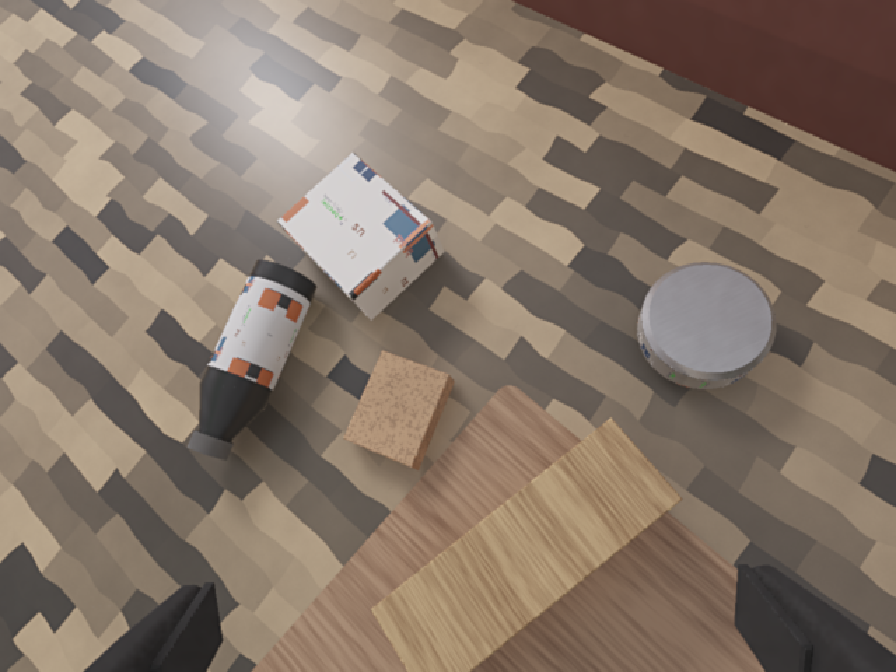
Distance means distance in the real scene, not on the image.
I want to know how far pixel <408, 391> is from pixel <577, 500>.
about 14.7 cm
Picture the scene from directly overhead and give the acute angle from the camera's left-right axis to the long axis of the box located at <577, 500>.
about 37 deg
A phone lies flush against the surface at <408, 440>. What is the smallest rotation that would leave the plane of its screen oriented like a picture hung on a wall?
about 90 deg
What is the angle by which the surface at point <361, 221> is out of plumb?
about 90 deg
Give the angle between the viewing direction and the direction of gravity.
about 21 deg
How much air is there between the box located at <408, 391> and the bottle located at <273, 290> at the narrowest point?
about 7.0 cm
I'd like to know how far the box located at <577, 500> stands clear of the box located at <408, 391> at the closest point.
about 6.2 cm
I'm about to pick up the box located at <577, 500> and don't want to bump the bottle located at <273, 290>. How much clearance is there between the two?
about 16.1 cm
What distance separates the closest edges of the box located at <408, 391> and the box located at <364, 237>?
about 3.7 cm
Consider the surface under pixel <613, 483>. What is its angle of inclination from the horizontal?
about 0 deg
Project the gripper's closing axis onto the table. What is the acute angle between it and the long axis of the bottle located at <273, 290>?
about 68 deg
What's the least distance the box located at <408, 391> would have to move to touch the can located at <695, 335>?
about 13.9 cm
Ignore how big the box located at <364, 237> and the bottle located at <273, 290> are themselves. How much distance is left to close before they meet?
about 1.2 cm
